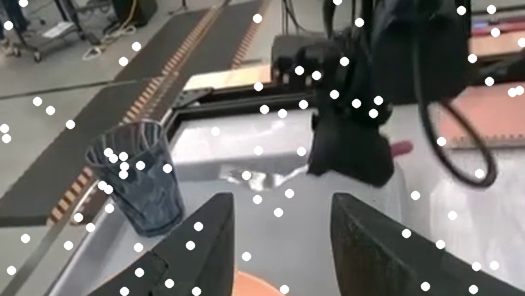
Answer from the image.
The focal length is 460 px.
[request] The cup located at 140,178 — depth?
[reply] 0.47 m
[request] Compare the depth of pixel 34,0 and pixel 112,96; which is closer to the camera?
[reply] Pixel 112,96
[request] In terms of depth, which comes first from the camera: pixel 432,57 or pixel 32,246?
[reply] Pixel 432,57
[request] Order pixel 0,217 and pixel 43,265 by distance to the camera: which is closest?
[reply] Pixel 43,265
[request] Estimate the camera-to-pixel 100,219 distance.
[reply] 0.54 m
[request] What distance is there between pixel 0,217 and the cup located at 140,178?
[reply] 2.01 m
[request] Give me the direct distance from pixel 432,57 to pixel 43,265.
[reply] 1.88 m
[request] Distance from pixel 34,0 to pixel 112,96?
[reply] 2.61 m
